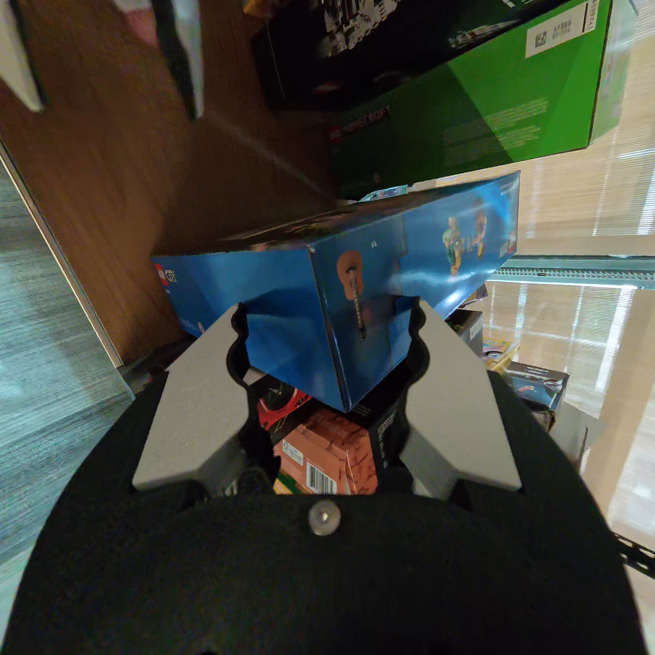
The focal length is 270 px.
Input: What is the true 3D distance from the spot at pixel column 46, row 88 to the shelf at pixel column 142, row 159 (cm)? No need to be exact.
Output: 6
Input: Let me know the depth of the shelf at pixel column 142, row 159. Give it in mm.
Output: 231
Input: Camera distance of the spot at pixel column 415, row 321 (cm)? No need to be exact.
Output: 13
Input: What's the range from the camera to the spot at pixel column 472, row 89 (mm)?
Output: 234
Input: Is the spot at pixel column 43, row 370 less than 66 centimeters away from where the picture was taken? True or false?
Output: False
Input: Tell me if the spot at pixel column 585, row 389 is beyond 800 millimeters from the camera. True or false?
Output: False
